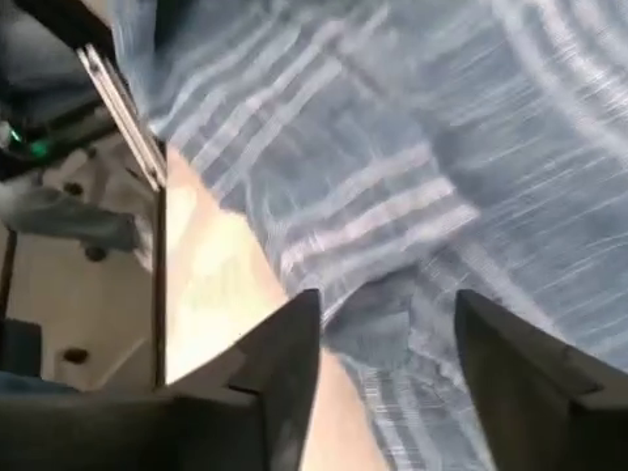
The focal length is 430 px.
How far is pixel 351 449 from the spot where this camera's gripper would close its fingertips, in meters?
0.244

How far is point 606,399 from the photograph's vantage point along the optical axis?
2.12 inches

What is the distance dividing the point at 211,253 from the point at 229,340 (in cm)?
9.1

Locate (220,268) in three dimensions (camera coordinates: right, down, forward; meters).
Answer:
(-0.089, 0.032, 0.416)

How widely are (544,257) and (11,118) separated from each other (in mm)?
652

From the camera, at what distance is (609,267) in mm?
216

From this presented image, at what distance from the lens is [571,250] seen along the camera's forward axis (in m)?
0.227

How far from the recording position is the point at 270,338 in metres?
0.077

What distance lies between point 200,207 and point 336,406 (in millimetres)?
247

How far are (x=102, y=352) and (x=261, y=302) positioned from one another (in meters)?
1.492

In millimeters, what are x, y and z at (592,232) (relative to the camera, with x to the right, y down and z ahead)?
(155, -2, 224)

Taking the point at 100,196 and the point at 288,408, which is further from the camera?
the point at 100,196

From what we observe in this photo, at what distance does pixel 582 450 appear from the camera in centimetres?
5.4

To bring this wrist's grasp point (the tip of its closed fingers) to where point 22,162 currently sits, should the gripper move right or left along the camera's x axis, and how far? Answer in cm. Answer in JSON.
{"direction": "left", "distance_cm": 40.6}

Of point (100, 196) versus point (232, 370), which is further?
point (100, 196)

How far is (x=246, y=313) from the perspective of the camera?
387mm

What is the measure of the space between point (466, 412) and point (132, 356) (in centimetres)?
155.8

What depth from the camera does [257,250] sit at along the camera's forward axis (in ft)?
1.331

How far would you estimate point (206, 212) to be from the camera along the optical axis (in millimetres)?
449

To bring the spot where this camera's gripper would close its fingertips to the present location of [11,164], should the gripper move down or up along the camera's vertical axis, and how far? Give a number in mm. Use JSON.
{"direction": "up", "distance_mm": 113}

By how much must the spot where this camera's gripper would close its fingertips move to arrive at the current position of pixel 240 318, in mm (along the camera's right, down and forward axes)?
(-85, 56, 281)

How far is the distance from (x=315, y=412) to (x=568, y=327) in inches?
7.74

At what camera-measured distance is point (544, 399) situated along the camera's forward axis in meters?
0.063

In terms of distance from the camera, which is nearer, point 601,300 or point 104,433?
point 104,433

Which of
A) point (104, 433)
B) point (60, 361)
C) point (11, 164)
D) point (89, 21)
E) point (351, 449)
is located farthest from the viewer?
point (60, 361)

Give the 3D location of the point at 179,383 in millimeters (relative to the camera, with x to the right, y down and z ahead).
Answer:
(-19, 22, 63)

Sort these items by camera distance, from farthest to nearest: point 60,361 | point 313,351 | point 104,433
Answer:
point 60,361 > point 313,351 > point 104,433
